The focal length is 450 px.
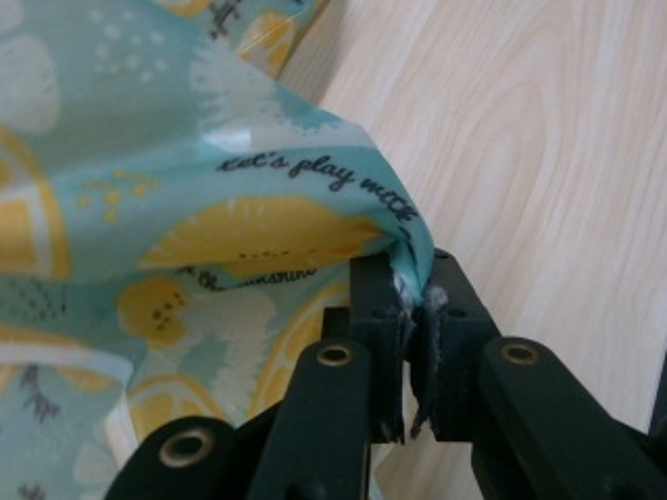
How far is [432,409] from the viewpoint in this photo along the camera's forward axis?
0.264ft

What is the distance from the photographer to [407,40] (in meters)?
0.181

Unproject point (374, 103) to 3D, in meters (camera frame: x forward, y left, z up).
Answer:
(0.170, -0.015, 0.056)

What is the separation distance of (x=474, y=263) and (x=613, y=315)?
0.145 ft

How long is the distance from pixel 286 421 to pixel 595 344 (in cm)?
10.9

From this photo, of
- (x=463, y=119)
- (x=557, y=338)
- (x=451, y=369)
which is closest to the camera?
(x=451, y=369)

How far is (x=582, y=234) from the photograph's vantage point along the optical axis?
0.462ft

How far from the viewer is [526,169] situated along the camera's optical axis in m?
0.151

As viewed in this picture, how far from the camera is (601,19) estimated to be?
17.0 centimetres

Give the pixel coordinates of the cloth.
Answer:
[130,209]

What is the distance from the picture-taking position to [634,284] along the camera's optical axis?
0.133 m

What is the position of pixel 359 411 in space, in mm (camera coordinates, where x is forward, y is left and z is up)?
(60, -4, -21)

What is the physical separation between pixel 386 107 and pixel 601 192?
8.1cm

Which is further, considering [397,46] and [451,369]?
[397,46]

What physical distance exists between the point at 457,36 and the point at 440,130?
0.046 m

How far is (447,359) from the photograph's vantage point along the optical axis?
0.254ft

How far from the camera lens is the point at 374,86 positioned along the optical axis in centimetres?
17.3

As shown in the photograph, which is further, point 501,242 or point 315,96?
point 315,96
